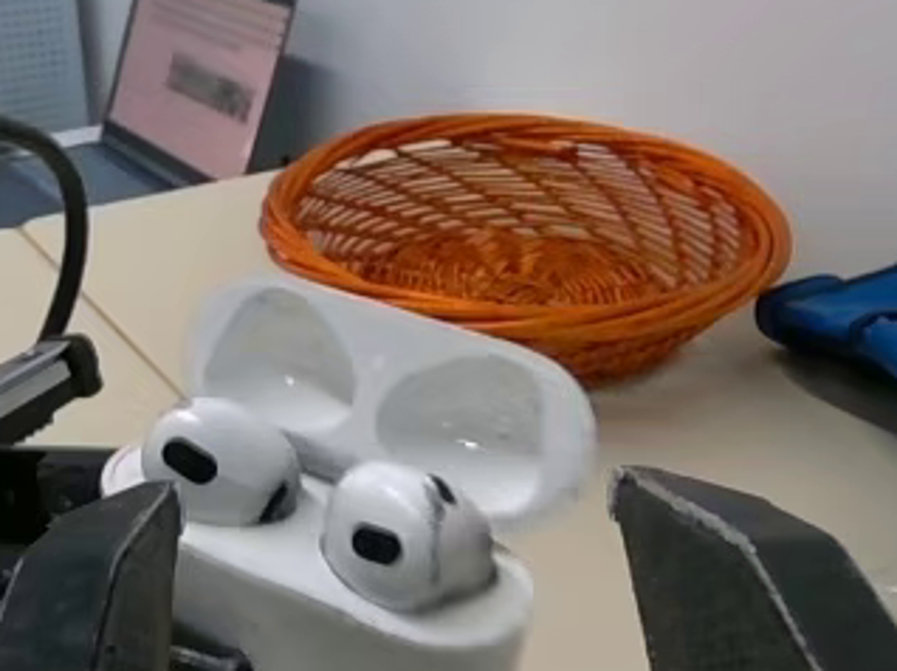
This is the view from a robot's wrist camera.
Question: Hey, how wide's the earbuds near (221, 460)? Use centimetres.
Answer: 2.1 cm

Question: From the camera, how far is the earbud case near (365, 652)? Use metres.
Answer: 0.130 m

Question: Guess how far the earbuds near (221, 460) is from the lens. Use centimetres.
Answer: 14.4 cm

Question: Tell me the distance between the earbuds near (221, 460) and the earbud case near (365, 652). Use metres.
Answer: 0.031 m

